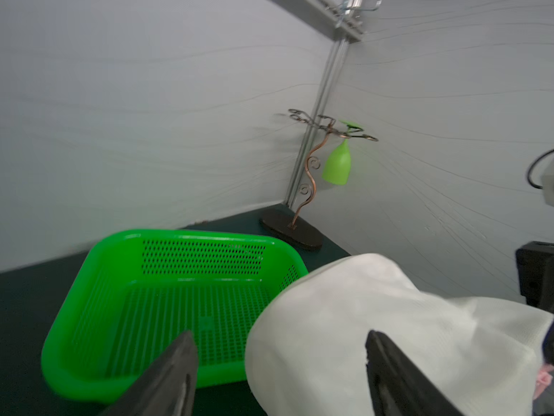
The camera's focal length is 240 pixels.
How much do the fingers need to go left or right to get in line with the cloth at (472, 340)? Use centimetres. 12.3 cm right
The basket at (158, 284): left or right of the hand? left
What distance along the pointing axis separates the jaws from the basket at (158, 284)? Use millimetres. 293 mm
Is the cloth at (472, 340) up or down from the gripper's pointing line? down
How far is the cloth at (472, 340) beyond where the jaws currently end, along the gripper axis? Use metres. 0.042 m
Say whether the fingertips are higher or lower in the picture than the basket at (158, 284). lower
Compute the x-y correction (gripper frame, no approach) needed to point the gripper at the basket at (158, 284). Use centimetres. 23.9 cm left; 24.4 cm down
